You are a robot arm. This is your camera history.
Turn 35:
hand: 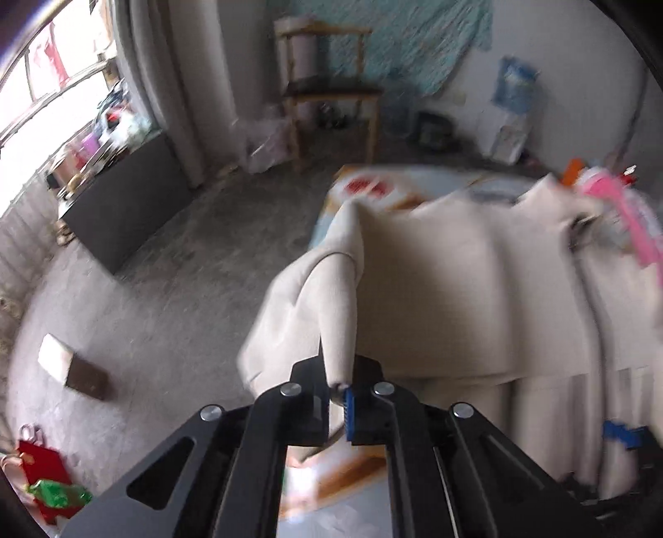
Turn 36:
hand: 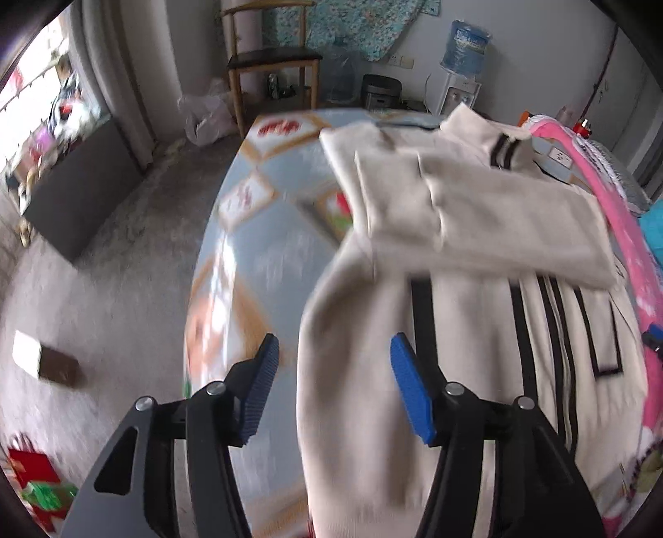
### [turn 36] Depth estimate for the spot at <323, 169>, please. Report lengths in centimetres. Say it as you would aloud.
Twenty-seven centimetres

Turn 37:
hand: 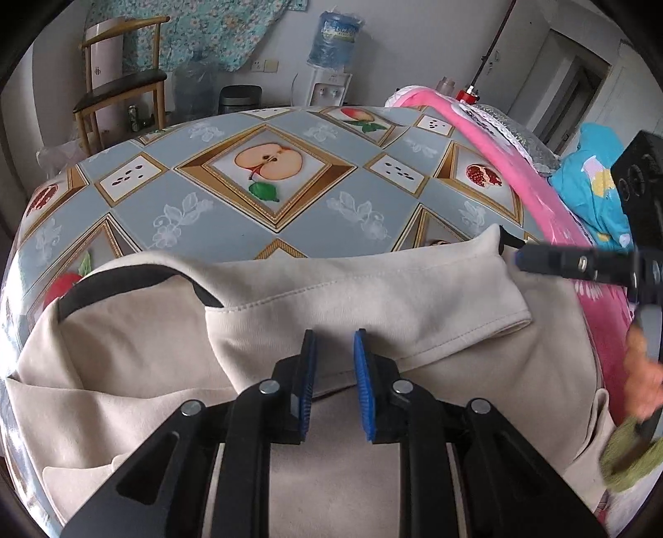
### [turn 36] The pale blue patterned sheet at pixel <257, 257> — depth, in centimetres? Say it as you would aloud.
Twenty-one centimetres

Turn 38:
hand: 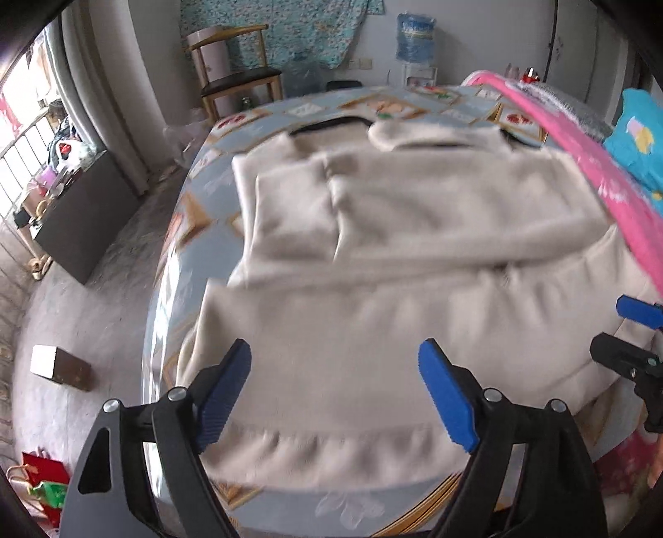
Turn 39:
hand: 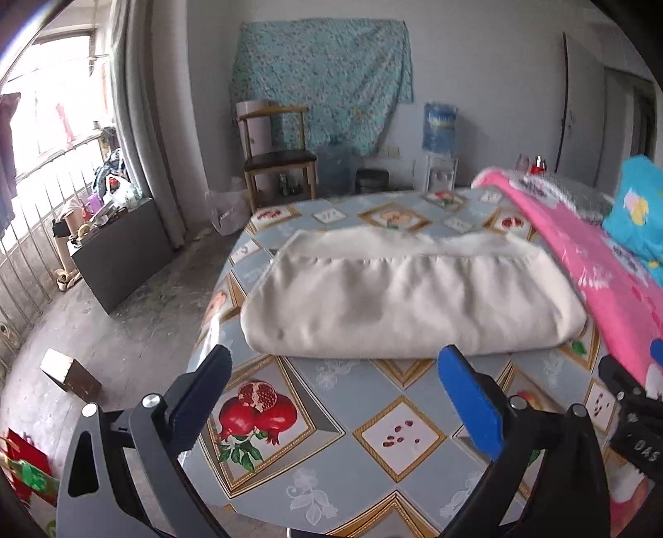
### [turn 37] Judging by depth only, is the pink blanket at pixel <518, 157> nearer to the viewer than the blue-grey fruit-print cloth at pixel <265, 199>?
No

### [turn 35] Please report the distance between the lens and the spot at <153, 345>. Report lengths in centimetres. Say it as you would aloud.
Sixty-nine centimetres

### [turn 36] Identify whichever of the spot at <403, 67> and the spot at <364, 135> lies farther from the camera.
The spot at <403, 67>

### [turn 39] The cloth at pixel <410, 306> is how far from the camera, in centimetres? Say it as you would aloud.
Thirty-one centimetres

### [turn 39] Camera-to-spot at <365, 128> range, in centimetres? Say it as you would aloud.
One hundred sixty-eight centimetres

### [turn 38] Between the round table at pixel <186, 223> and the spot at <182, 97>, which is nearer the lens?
The round table at pixel <186, 223>

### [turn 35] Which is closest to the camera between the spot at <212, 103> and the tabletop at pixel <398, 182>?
The tabletop at pixel <398, 182>

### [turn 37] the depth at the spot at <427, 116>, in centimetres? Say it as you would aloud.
Thirty-nine centimetres

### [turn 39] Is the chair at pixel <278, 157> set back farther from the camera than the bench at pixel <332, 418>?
Yes

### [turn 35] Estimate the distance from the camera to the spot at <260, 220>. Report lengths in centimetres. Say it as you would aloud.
Ninety-eight centimetres

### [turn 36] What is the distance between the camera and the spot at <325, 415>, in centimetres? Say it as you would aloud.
Fourteen centimetres

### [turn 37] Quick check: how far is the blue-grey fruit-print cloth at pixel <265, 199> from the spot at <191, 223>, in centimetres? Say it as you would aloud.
Six centimetres

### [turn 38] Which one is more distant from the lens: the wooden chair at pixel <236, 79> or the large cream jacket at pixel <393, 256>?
The wooden chair

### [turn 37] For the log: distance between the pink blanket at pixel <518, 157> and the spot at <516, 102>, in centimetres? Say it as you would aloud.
Two hundred sixty-four centimetres

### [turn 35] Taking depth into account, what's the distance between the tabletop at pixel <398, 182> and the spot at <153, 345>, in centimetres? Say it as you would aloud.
Eighty-six centimetres

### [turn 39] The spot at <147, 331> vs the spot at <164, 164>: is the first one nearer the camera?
Yes

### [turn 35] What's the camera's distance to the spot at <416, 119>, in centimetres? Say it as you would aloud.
One hundred twenty-two centimetres

